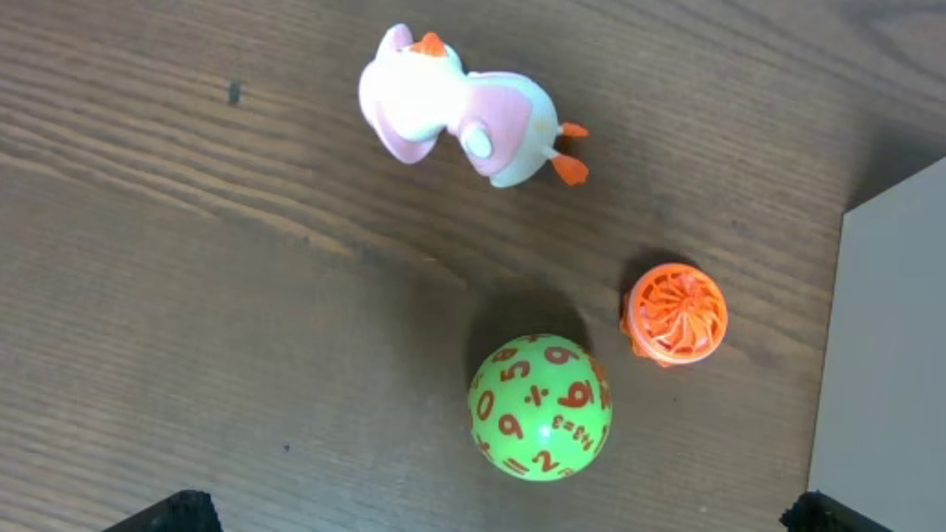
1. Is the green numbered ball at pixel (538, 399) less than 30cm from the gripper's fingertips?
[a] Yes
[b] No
[a] Yes
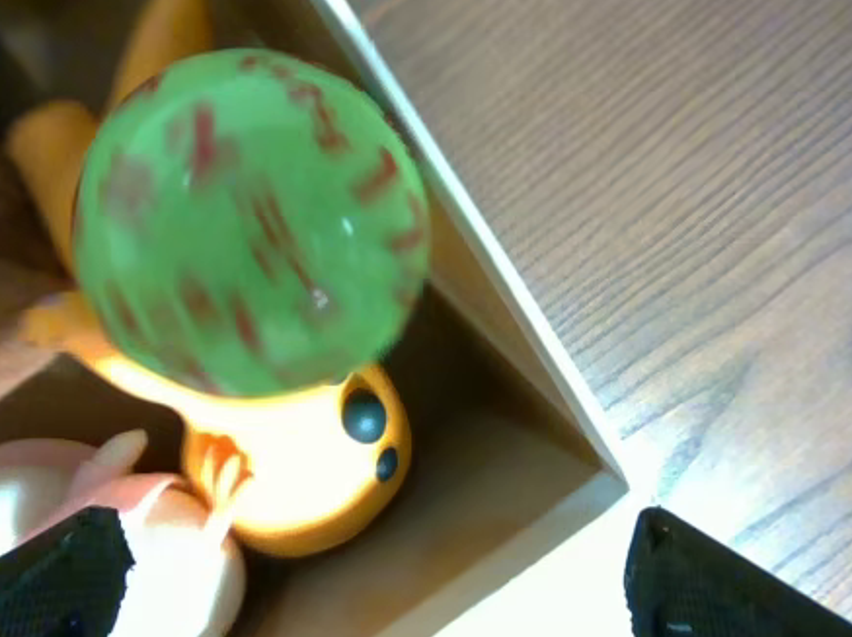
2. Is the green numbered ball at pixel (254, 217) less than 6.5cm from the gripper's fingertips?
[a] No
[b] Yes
[b] Yes
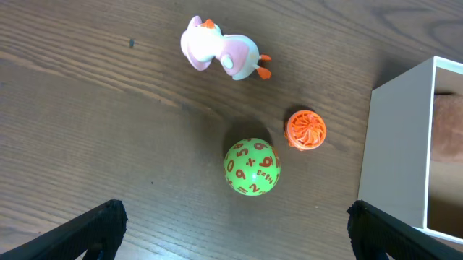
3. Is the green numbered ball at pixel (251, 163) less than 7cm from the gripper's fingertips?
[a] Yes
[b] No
[b] No
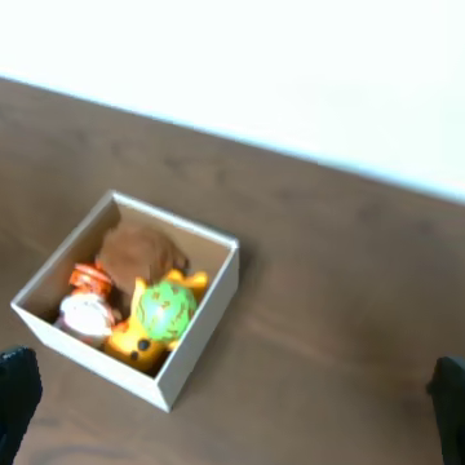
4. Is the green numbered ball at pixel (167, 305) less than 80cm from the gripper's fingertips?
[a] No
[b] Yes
[b] Yes
